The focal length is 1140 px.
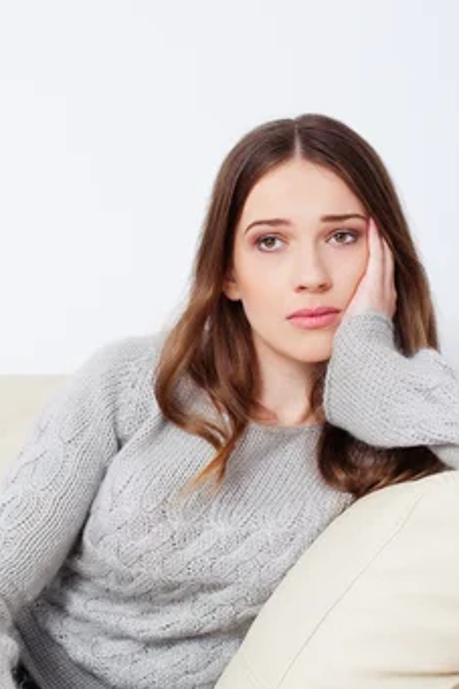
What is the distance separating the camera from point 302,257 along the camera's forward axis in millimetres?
1386

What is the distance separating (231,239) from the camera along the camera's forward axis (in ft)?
4.76

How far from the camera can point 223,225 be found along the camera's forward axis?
144 cm

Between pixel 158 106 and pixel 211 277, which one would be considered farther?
pixel 158 106

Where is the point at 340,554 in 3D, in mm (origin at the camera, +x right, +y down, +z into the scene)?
(112, 211, 1131)

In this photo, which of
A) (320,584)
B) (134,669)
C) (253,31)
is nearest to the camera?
(320,584)

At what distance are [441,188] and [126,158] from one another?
538 millimetres

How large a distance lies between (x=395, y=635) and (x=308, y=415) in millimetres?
491

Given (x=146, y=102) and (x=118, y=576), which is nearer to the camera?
(x=118, y=576)

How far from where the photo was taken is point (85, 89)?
1982 mm

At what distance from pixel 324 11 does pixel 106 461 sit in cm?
96

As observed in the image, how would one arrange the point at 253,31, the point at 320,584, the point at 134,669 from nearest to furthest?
1. the point at 320,584
2. the point at 134,669
3. the point at 253,31

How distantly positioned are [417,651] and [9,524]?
1.58ft

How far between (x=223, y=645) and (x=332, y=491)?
0.75 ft

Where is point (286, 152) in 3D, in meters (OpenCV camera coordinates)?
(0.07, -0.23, 1.41)

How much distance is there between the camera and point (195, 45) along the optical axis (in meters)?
1.96

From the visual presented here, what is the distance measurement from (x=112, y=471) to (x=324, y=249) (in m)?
0.37

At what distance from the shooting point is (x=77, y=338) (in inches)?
79.0

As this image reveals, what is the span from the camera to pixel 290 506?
1.38 meters

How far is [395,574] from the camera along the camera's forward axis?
1.06 meters

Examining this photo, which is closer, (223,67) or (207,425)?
(207,425)

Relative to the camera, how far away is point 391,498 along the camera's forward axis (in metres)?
1.15

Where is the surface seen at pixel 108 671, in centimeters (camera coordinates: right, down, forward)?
(-14, 39, 134)
